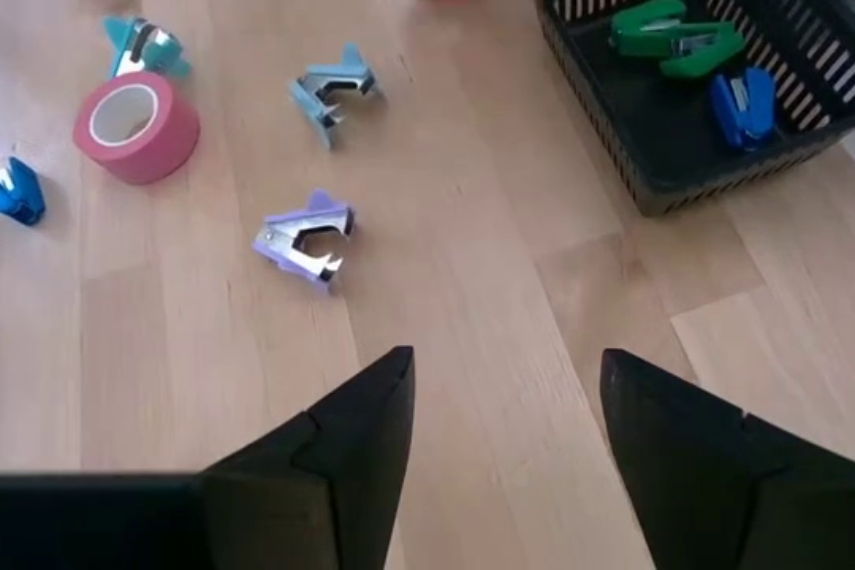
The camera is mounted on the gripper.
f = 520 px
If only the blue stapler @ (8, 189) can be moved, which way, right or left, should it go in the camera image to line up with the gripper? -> right
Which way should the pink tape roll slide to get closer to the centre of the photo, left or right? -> right
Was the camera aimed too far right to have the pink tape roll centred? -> yes
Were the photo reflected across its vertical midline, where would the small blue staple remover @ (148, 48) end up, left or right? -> right
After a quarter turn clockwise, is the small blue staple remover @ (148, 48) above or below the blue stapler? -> below
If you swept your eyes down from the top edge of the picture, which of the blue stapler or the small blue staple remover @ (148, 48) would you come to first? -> the small blue staple remover
